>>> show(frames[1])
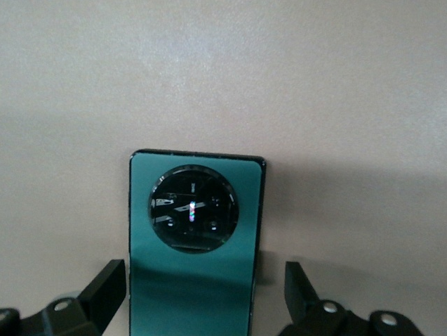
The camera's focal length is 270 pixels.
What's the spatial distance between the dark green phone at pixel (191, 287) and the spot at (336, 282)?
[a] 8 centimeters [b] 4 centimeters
[a] 8 centimeters
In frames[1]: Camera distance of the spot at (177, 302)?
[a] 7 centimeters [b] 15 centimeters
[b] 15 centimeters
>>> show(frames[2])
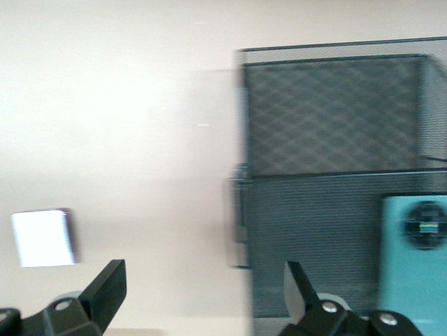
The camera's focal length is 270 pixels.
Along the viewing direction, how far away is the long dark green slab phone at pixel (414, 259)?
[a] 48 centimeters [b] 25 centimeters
[b] 25 centimeters
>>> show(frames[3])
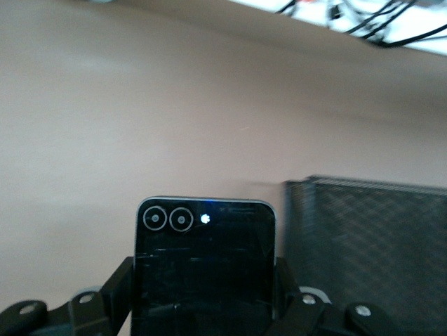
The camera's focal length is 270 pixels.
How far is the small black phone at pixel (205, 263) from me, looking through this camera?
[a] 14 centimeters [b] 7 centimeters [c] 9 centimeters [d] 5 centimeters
[a] 14 centimeters
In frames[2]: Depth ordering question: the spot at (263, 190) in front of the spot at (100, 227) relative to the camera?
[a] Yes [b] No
[a] Yes
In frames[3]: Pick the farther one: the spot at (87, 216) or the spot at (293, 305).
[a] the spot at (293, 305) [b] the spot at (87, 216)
[b] the spot at (87, 216)
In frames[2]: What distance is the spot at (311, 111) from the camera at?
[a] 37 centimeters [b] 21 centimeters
[a] 37 centimeters
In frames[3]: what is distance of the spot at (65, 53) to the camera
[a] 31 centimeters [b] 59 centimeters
[a] 31 centimeters
